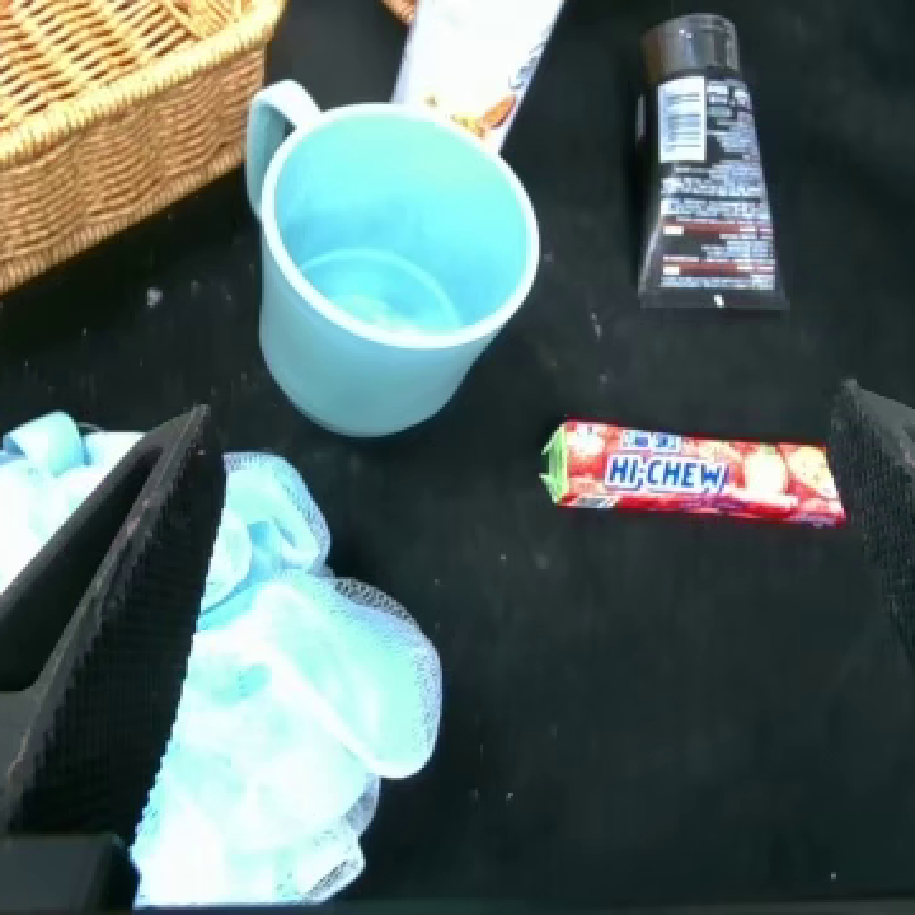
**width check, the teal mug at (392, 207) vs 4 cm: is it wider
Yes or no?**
Yes

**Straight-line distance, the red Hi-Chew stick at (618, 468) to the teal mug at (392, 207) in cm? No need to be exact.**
Roughly 12 cm

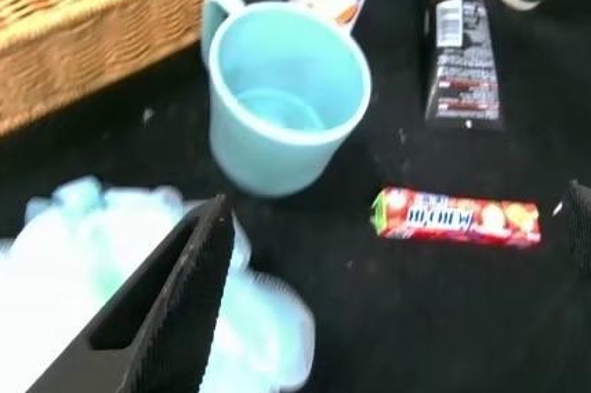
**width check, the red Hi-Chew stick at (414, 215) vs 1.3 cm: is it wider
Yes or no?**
Yes

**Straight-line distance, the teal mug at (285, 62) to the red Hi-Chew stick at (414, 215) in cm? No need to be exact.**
Roughly 13 cm

